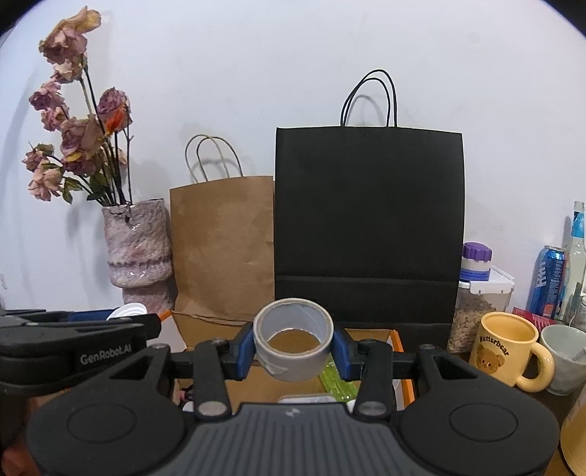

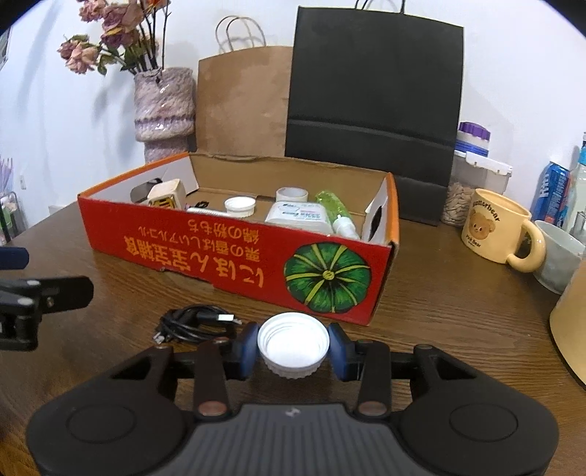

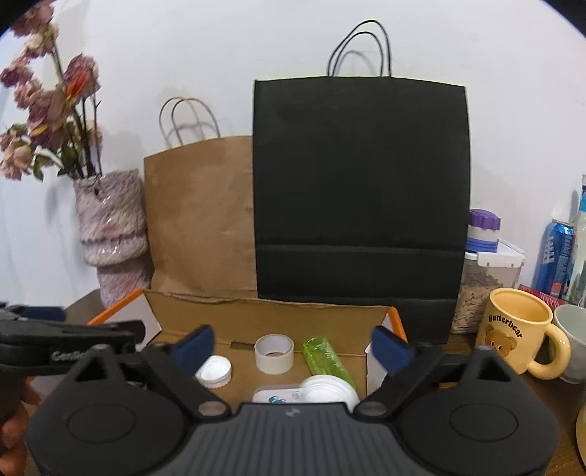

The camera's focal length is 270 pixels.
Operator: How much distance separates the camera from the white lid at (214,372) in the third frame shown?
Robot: ~269 millimetres.
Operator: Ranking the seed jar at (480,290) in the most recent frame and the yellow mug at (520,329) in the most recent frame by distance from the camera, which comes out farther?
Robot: The seed jar.
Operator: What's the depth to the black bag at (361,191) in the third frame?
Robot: ~287 millimetres.
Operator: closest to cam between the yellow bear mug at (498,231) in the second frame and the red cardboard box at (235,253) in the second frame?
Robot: The red cardboard box.
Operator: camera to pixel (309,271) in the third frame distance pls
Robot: ~326 millimetres.
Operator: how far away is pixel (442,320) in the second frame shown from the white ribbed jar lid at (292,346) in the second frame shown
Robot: ~151 millimetres.
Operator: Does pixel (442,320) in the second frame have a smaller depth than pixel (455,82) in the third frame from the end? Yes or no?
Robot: Yes.
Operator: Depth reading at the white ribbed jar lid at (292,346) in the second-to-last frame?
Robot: ~132 millimetres.
